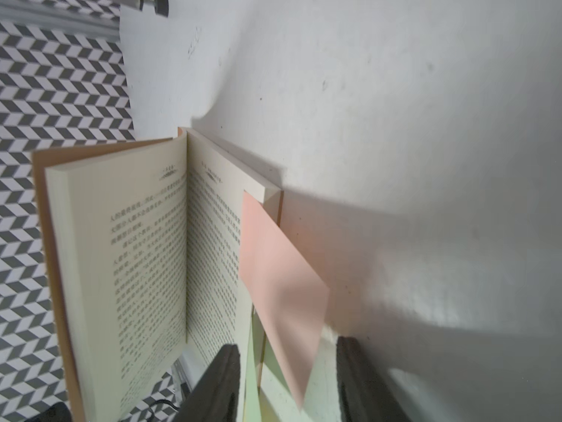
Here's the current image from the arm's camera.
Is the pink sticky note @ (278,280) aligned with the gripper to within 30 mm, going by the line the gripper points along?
Yep.
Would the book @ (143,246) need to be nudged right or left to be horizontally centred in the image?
right
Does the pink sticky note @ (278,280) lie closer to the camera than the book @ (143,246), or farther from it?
closer
